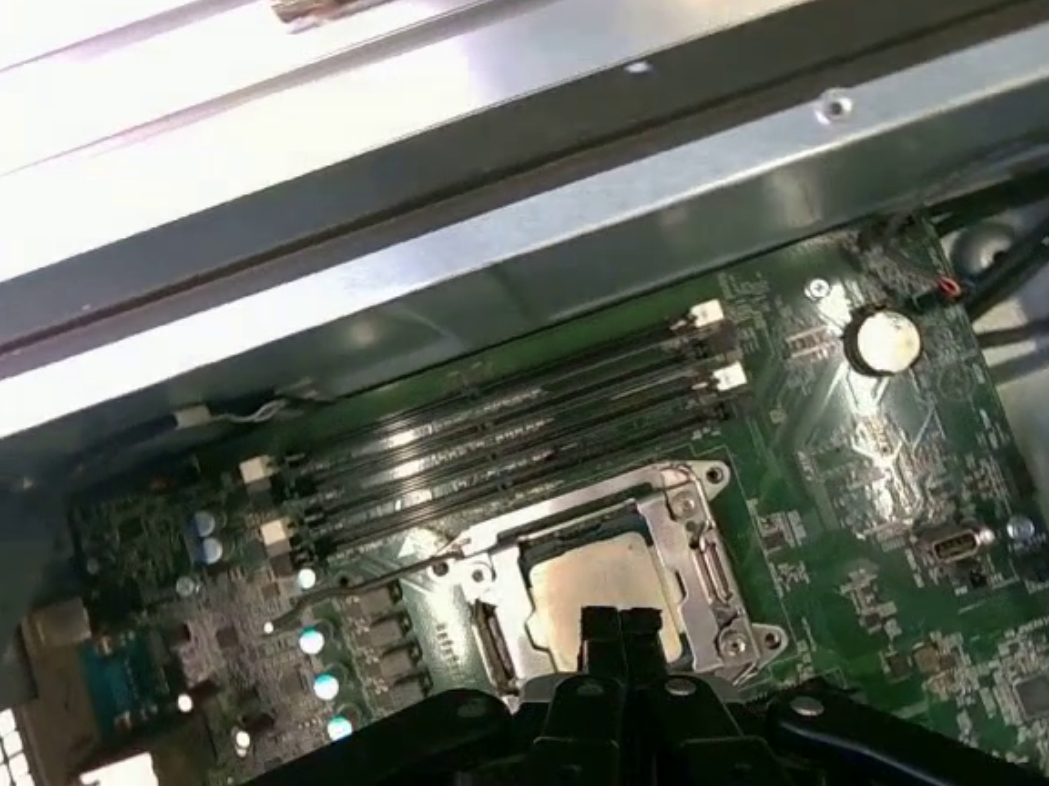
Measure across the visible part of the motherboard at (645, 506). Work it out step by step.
True size ≈ 31.6 cm
Edges: (75, 506), (1033, 506)
Apparent size = 1033 - 75 = 958 px
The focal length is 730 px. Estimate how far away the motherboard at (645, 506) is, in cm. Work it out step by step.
Depth = focal length · true size / apparent size = 730 · 31.6 / 958 = 24.1 cm
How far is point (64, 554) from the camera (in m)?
0.225
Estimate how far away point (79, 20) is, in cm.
27.4
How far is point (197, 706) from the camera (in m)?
0.232
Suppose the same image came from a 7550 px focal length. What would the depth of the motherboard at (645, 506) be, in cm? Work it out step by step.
Depth = focal length · true size / apparent size = 7550 · 31.6 / 958 = 249.0 cm
